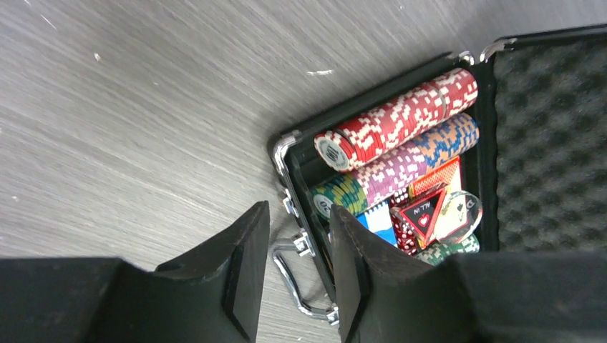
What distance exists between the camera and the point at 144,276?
0.134 ft

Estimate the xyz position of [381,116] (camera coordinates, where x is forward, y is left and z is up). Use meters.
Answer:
(0.252, -0.064, 0.046)

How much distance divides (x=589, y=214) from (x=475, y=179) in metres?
0.102

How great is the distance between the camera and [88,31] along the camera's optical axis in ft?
0.619

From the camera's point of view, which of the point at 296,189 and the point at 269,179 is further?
the point at 269,179

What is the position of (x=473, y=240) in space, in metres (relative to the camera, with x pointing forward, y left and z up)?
(0.358, -0.198, -0.080)

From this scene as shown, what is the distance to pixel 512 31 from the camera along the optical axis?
0.337 metres

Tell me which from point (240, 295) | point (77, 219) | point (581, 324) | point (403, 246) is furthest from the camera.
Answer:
point (403, 246)

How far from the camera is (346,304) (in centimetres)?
9.5

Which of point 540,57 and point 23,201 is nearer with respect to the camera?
point 23,201

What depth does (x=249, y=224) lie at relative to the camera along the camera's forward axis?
11.2 centimetres

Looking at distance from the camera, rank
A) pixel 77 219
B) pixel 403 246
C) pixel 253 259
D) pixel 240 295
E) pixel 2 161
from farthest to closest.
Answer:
pixel 403 246
pixel 77 219
pixel 2 161
pixel 253 259
pixel 240 295

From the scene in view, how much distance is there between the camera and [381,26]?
270mm

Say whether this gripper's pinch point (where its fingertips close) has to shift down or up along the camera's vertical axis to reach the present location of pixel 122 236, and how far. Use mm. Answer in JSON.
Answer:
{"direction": "down", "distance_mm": 32}

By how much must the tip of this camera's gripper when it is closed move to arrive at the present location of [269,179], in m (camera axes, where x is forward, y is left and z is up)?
(0.123, 0.027, 0.012)

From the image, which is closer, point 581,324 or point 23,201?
point 581,324

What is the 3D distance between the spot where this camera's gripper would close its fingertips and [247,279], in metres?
0.057

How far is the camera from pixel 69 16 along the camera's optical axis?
0.183 m

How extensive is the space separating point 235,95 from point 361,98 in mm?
102

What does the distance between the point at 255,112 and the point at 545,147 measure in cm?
27.1

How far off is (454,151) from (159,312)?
29.7 centimetres

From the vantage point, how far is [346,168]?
25.7cm

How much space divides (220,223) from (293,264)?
0.304 feet

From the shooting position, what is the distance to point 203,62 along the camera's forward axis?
0.221m

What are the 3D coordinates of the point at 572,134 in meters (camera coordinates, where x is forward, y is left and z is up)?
(0.269, -0.236, 0.033)

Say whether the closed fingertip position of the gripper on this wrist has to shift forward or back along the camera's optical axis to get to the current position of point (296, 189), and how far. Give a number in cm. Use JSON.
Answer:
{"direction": "forward", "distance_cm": 9.6}

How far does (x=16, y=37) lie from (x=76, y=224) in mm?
123
